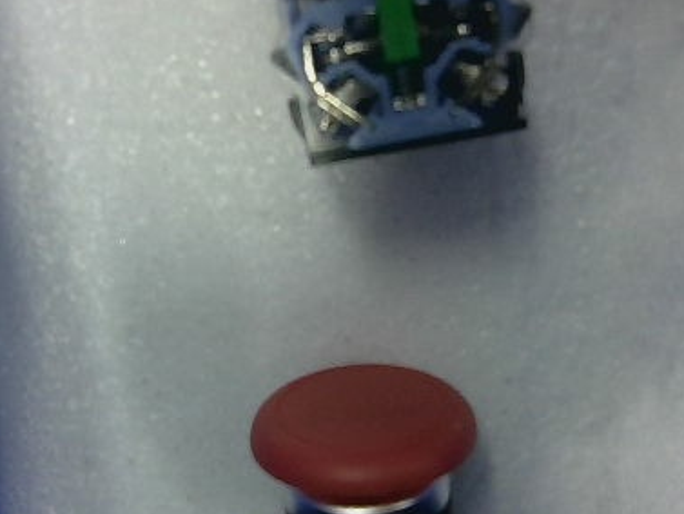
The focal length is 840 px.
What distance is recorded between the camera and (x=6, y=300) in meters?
0.162

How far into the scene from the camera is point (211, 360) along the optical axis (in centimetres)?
16.7

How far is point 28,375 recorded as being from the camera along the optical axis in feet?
0.546

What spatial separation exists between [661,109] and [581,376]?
5.3cm

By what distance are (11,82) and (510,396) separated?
112 mm

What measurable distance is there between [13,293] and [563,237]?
106mm

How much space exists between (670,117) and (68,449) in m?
0.133

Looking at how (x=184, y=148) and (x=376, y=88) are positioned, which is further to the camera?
(x=184, y=148)

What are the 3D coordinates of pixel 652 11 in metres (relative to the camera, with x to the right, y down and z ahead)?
(0.054, -0.043, 0.150)

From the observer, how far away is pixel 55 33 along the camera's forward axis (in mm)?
150

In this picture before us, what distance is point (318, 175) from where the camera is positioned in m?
0.157

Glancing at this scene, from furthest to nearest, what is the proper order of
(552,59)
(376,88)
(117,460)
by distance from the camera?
(117,460), (552,59), (376,88)

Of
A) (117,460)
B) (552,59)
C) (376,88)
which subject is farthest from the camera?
(117,460)

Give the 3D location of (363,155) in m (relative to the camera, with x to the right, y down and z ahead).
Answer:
(0.003, -0.015, 0.125)

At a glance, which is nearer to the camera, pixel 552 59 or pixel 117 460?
pixel 552 59

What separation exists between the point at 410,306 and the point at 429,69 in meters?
0.056

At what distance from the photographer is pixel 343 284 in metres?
0.163

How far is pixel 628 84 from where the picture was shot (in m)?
0.153

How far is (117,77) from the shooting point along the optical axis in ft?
0.498

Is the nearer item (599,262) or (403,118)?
(403,118)

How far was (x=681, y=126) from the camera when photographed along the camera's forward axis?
0.508 ft

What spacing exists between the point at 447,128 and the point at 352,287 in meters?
0.048

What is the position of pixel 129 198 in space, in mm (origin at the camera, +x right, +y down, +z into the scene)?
(-40, -11, 157)
